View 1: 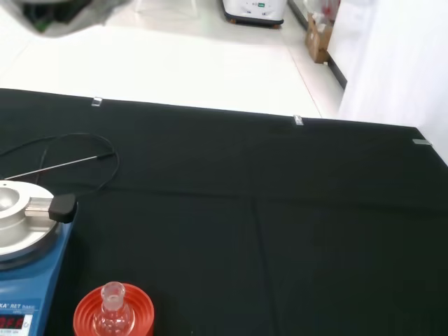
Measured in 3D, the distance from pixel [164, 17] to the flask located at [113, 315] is 348.6 cm.
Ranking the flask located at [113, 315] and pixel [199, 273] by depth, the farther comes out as pixel [199, 273].
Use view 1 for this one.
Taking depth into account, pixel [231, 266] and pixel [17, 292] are 30.2 cm apart.
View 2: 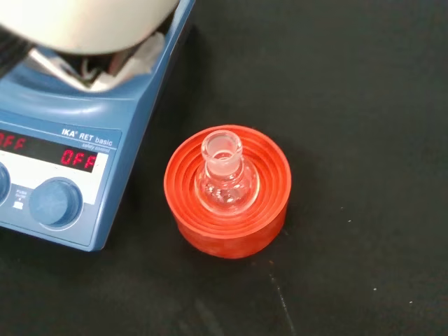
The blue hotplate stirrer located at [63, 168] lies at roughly 33.0 cm from the camera.
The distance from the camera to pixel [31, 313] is 32.3 cm.
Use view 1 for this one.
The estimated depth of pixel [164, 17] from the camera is 364.8 cm.
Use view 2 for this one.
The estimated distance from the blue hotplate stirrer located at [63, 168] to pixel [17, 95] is 7.5 cm.
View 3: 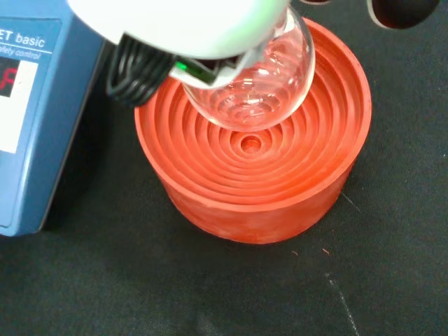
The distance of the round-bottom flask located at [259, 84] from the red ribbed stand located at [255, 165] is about 4.5 cm.
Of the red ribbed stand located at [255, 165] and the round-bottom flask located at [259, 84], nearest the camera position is the round-bottom flask.
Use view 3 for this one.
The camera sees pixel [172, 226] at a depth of 20.5 cm.
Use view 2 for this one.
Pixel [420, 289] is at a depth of 31.8 cm.
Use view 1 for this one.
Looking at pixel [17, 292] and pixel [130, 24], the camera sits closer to pixel [17, 292].
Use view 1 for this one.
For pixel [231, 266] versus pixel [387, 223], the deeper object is pixel [387, 223].
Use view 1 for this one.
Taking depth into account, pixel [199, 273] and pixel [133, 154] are 32.7 cm apart.
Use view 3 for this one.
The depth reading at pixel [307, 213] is 17.5 cm.
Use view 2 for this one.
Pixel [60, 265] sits 34.0 cm from the camera.
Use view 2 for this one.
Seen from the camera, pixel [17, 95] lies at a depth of 34.8 cm.
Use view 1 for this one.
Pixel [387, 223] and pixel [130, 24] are 305.3 cm apart.
